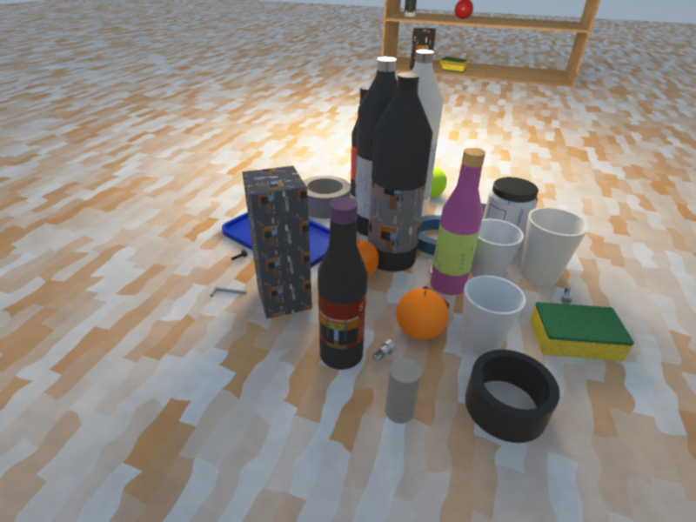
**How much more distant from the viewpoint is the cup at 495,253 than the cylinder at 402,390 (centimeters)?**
21.0 centimeters

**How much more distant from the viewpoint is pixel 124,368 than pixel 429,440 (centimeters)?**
7.5 centimeters

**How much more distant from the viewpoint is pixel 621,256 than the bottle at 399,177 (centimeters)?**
15.6 centimeters

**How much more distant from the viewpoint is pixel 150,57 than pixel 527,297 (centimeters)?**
147.5 centimeters

